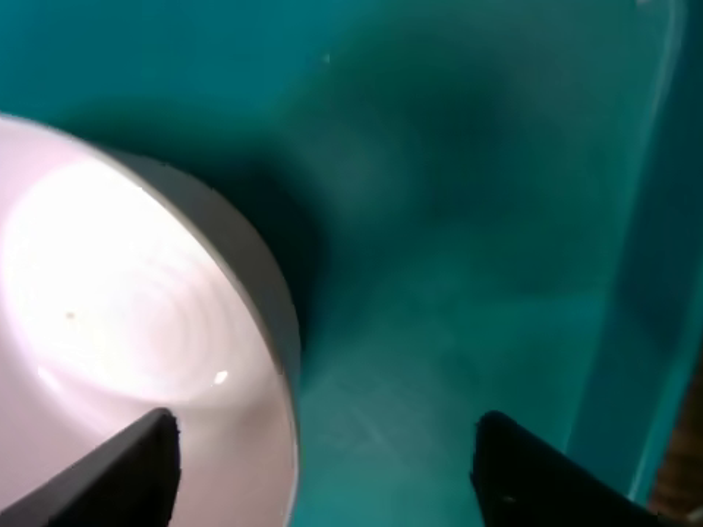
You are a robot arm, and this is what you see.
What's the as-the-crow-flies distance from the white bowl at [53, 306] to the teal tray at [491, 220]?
The white bowl at [53, 306] and the teal tray at [491, 220] are 12.0 centimetres apart.
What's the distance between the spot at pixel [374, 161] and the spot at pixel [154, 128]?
The distance separating the spot at pixel [374, 161] and the spot at pixel [154, 128] is roughly 5.8 centimetres.
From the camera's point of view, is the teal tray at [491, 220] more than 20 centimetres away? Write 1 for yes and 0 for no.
0
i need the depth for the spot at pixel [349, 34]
In camera coordinates, the spot at pixel [349, 34] has a depth of 10.7 centimetres.
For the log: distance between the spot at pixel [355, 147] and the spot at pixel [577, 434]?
Measured in 3D, the distance from the spot at pixel [355, 147] to the spot at pixel [577, 434] is 9.4 centimetres.
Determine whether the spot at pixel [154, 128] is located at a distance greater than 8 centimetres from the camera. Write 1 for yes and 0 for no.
1
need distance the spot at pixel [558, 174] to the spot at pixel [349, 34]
The real-world distance between the spot at pixel [558, 174] and the spot at pixel [349, 34] is approximately 5.7 centimetres.
